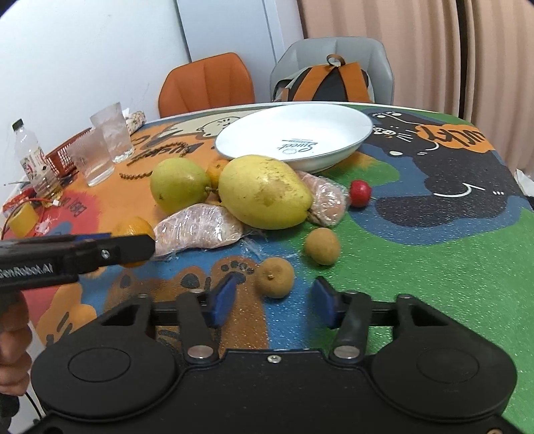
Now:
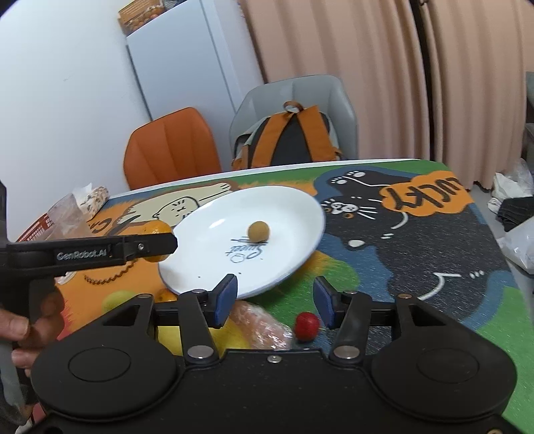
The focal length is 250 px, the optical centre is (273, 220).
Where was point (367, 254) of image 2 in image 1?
[405, 160]
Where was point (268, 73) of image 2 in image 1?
[309, 30]
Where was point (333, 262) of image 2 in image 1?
[375, 161]
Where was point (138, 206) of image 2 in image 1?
[179, 125]
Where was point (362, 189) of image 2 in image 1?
[400, 123]
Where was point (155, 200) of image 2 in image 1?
[196, 120]
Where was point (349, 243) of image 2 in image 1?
[389, 152]
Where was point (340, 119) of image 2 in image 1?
[378, 76]
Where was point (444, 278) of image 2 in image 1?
[471, 188]
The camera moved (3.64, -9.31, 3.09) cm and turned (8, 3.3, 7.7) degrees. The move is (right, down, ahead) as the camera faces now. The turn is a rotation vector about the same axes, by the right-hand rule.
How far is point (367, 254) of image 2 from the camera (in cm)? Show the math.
In image 1: (405, 160)
Lens distortion: too large to triangulate
Estimated depth ≈ 26.5 cm
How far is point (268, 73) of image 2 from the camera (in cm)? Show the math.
In image 1: (309, 30)
Lens distortion: too large to triangulate
Estimated depth ≈ 133.8 cm
